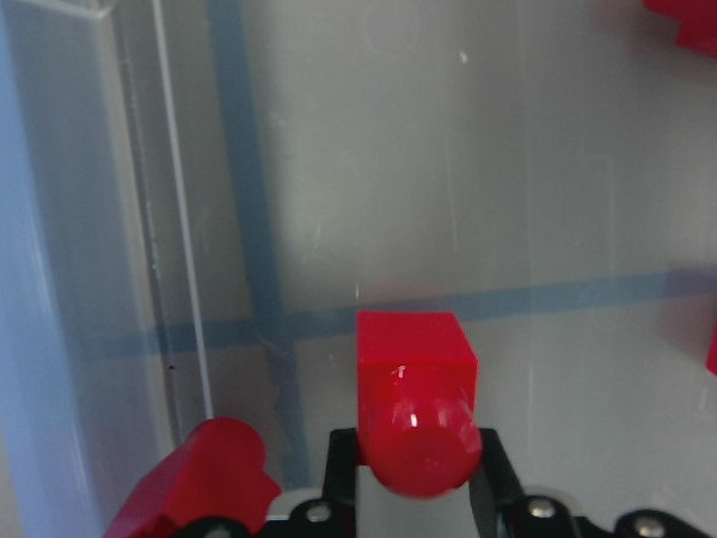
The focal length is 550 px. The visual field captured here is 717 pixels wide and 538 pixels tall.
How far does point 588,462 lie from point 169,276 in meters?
0.15

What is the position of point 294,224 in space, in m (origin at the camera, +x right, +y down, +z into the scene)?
(-0.020, -0.014, 0.172)

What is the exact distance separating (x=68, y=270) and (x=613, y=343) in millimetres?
173

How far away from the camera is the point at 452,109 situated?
165mm

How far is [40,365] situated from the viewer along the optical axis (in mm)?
173

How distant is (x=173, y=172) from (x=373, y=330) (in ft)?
0.25

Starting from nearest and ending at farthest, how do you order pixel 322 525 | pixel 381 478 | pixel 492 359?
1. pixel 322 525
2. pixel 381 478
3. pixel 492 359

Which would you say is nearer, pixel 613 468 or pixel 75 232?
pixel 75 232

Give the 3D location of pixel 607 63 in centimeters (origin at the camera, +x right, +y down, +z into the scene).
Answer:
(7.4, -6.1, 16.2)

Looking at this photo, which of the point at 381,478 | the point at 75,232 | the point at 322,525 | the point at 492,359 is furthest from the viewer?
the point at 492,359

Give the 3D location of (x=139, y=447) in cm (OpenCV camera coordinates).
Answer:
(-7.1, 5.8, 18.2)

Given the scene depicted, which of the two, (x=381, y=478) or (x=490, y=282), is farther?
(x=490, y=282)

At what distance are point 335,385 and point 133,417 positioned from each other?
0.07 metres

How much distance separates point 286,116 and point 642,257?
4.75 inches

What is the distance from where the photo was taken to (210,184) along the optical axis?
0.551 ft

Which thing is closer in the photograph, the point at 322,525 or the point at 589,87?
the point at 322,525

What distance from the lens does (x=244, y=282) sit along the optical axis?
0.17 meters

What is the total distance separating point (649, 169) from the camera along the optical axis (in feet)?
0.56

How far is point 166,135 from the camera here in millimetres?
164

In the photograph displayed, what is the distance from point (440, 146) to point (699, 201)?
84 mm

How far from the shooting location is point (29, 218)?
6.32 inches

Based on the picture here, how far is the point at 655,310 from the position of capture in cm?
18.0

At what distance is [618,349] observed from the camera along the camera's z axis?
184 millimetres
